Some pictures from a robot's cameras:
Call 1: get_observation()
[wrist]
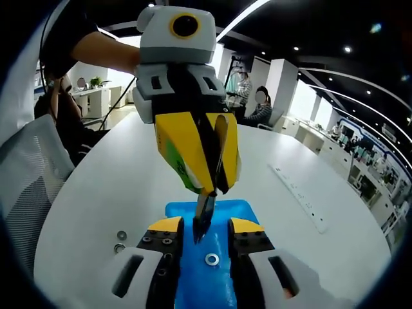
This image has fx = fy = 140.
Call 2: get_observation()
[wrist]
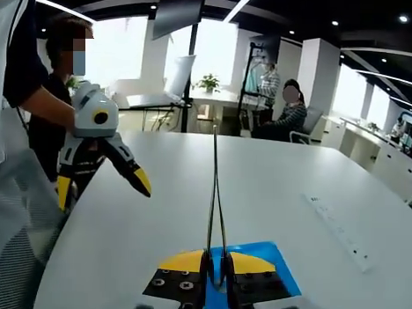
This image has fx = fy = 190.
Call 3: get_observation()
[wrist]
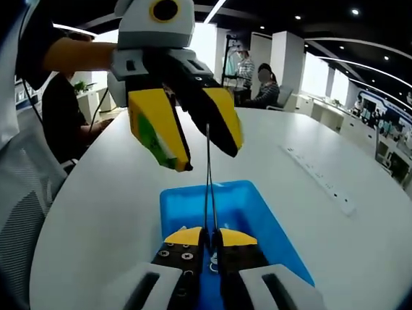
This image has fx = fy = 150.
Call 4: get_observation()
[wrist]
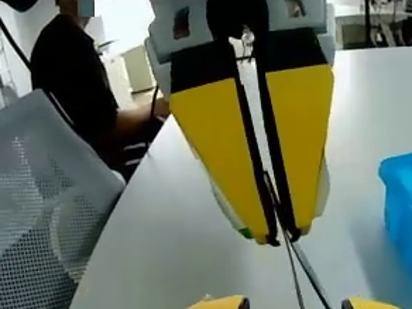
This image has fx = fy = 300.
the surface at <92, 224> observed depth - 0.308 meters
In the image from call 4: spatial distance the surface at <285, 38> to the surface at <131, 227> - 0.236 meters
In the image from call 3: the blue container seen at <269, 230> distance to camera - 0.150 meters
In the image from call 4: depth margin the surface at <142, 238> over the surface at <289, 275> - 0.079 meters
